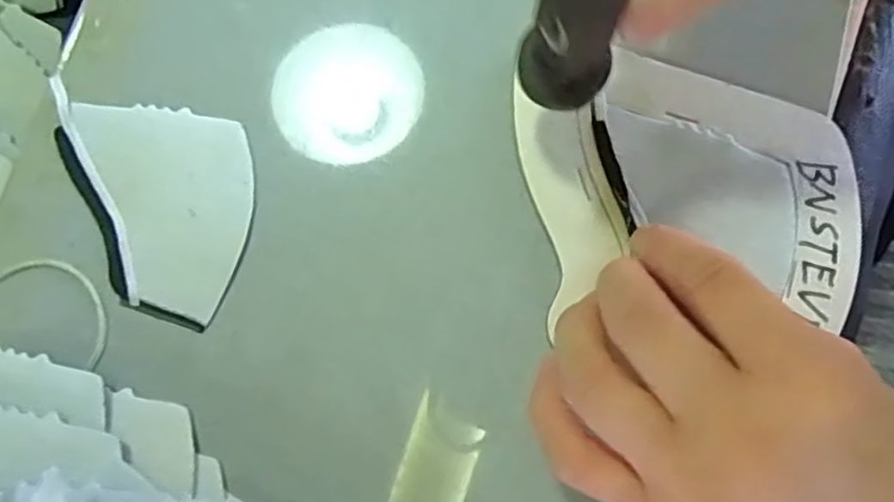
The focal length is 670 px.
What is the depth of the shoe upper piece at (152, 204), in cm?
24.7
